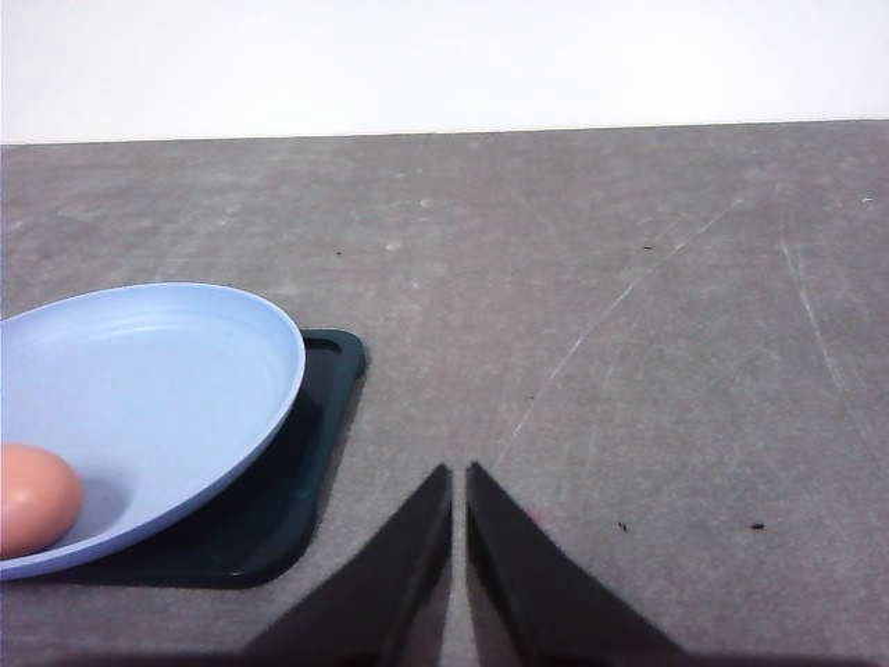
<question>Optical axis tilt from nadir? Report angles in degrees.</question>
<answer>Approximately 56°.</answer>
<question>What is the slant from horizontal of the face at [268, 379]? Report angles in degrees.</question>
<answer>Approximately 23°.</answer>
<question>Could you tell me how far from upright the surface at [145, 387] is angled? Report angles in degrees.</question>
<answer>Approximately 88°.</answer>
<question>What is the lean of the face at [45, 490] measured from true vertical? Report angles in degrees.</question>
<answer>Approximately 41°.</answer>
